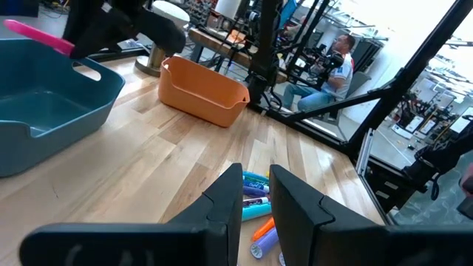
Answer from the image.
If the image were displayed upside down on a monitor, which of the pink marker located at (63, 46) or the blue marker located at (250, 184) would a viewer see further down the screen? The pink marker.
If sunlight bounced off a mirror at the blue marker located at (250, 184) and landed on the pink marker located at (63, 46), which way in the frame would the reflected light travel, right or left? Left.
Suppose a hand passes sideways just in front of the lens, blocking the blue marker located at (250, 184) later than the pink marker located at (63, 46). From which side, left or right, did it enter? Left.
